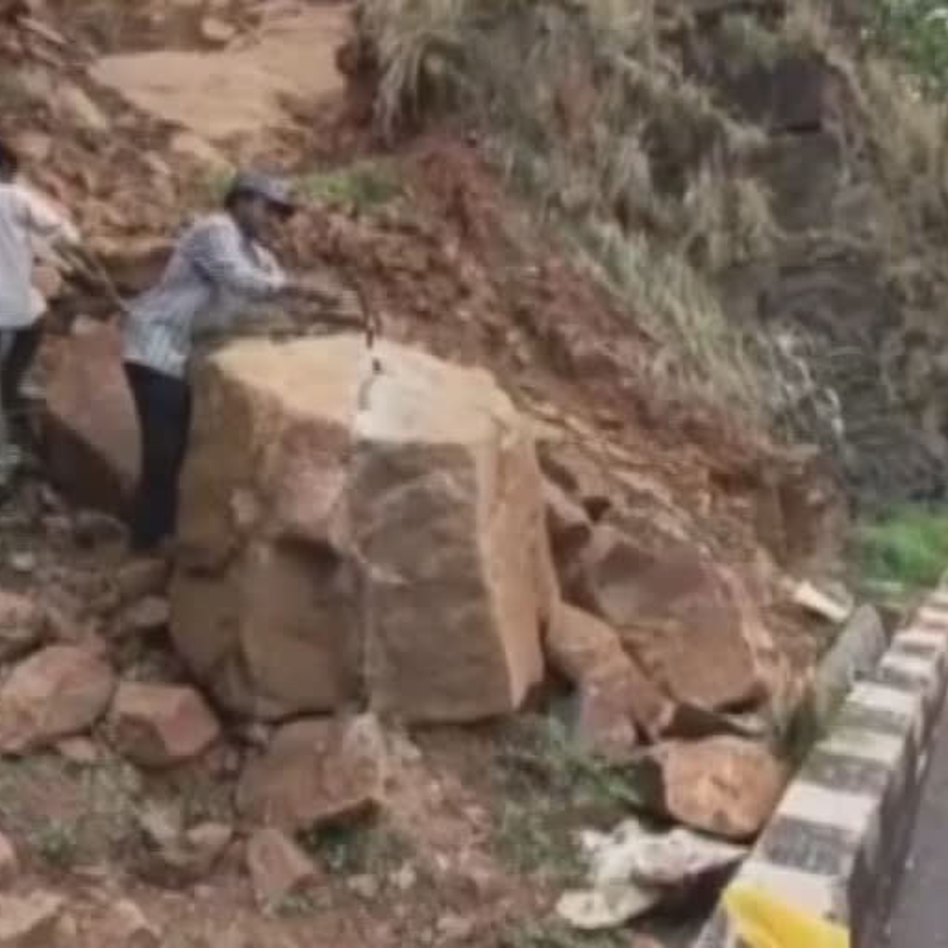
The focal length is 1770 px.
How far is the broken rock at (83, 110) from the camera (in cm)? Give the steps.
Edges: (54, 89), (109, 127)
Physical size ≈ 33.6 cm
Apparent size = √((109 − 54)² + (127 − 89)²) = 67 px
Distance from the camera = focal length × physical size ÷ apparent size = 1770 × 33.6 ÷ 67 = 887.6 cm
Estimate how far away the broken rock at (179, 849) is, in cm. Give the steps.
Edges: (139, 829), (233, 830)
Physical size ≈ 25.2 cm
Apparent size = √((233 − 139)² + (830 − 829)²) = 94 px
Distance from the camera = focal length × physical size ÷ apparent size = 1770 × 25.2 ÷ 94 = 474.5 cm
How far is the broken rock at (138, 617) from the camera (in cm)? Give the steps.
Edges: (118, 616), (169, 616)
Physical size ≈ 16.2 cm
Apparent size = 169 − 118 = 51 px
Distance from the camera = focal length × physical size ÷ apparent size = 1770 × 16.2 ÷ 51 = 562.2 cm
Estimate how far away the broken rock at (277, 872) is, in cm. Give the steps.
Edges: (253, 830), (292, 891)
Physical size ≈ 19.1 cm
Apparent size = √((292 − 253)² + (891 − 830)²) = 72 px
Distance from the camera = focal length × physical size ÷ apparent size = 1770 × 19.1 ÷ 72 = 469.5 cm
